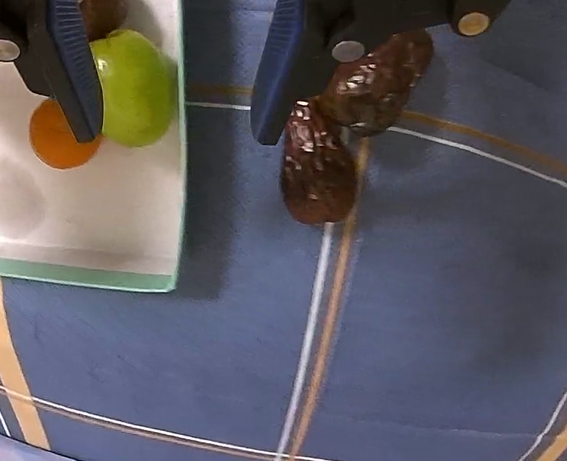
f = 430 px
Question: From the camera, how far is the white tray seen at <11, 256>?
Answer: 21.0 cm.

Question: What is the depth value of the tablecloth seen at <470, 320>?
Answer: 23.0 cm.

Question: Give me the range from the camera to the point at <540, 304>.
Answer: 22.4 cm.

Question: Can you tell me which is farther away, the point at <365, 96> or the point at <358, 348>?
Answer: The point at <358, 348>.

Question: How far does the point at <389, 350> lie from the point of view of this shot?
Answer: 23.9 cm.

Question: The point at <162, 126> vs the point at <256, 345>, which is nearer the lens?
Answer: The point at <162, 126>.

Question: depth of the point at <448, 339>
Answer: 23.5 cm.

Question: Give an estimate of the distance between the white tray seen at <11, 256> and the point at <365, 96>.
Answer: 20.3 cm.

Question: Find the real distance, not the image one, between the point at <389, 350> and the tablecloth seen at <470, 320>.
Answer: 5.1 cm.

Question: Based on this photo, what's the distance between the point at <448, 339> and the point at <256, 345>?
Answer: 11.3 cm.

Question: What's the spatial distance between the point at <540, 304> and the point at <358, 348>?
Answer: 11.6 cm.

